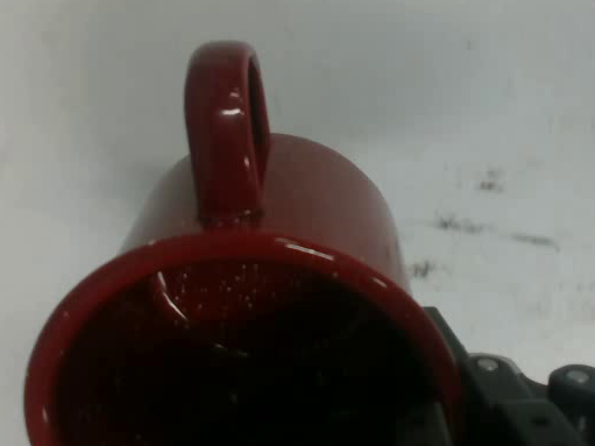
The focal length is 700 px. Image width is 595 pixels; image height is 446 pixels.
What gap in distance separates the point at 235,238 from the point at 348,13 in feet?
0.57

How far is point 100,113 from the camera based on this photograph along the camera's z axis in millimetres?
293

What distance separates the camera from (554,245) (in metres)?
0.28

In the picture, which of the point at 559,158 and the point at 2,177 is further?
the point at 2,177

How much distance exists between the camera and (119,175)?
298 mm

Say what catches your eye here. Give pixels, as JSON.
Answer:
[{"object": "red mug", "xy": [269, 288]}]

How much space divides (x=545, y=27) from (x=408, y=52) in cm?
5.0

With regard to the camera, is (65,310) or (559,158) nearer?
(65,310)

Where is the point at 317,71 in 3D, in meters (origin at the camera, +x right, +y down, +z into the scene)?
(0.008, -0.060, 0.276)

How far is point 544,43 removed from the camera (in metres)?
0.26

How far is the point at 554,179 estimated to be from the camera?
0.27 metres

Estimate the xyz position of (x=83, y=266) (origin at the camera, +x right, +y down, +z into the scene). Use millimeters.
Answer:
(-94, 19, 311)

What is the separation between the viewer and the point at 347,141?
0.28 m

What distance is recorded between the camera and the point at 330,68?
27.5cm

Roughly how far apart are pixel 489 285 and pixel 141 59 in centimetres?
16.8

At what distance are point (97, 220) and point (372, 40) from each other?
139 mm

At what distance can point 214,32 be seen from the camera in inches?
10.94

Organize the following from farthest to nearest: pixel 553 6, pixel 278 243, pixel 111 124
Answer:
1. pixel 111 124
2. pixel 553 6
3. pixel 278 243
